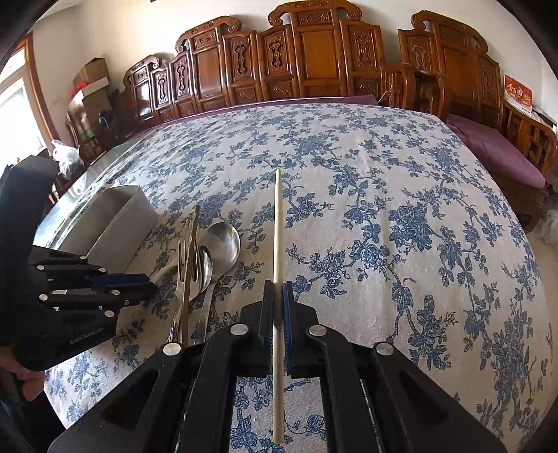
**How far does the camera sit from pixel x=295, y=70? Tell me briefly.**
Pixel x=295, y=70 appears at a camera distance of 918 mm.

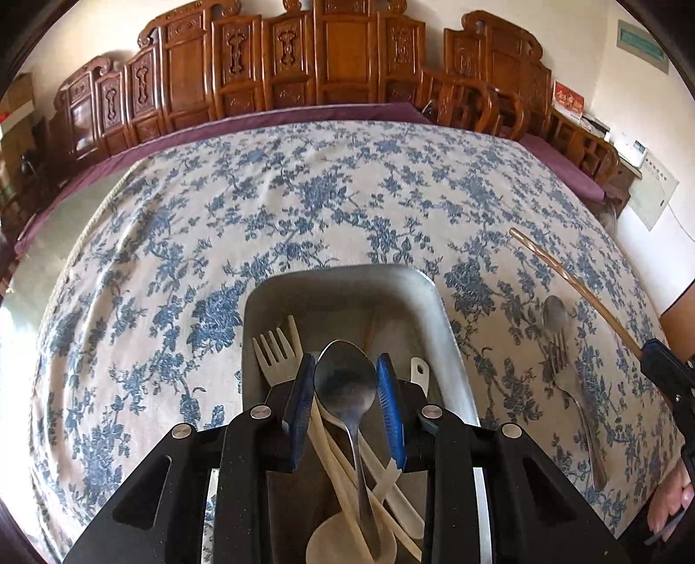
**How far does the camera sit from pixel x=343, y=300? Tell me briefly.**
Pixel x=343, y=300 appears at a camera distance of 196 mm.

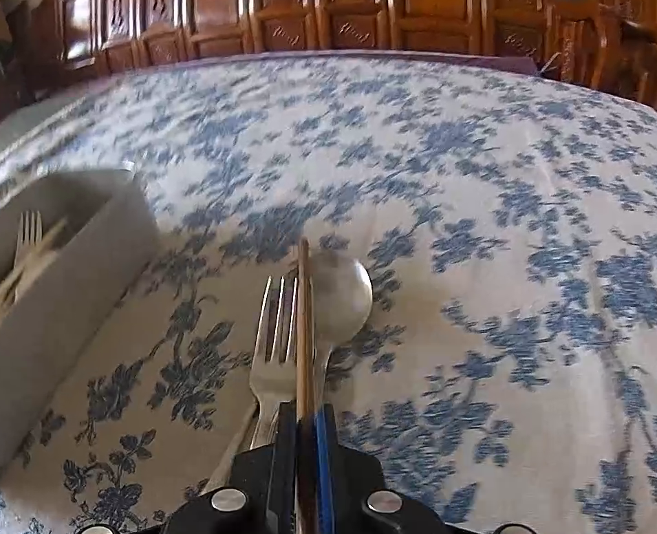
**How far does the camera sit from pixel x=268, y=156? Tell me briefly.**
Pixel x=268, y=156 appears at a camera distance of 349 mm.

